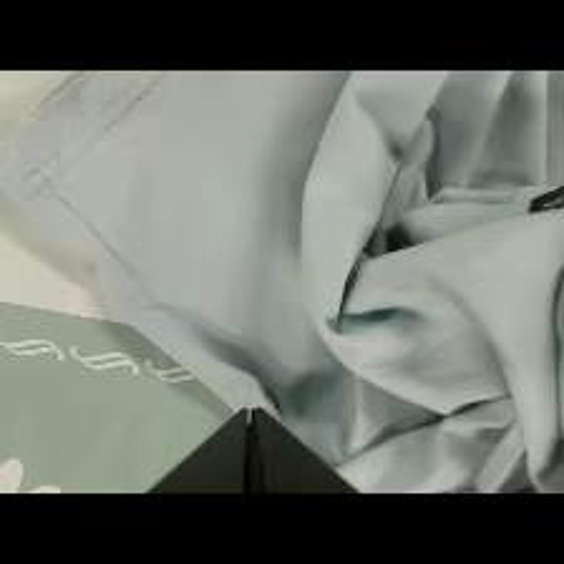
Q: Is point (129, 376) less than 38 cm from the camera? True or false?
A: True.
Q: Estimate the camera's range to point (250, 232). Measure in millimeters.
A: Around 263 mm.
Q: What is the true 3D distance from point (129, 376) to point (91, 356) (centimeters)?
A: Around 2.0 cm.
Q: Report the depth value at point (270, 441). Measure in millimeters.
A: Around 163 mm.
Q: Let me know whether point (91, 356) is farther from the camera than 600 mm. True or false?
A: False.
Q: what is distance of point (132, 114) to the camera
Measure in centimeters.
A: Around 25.0 cm.
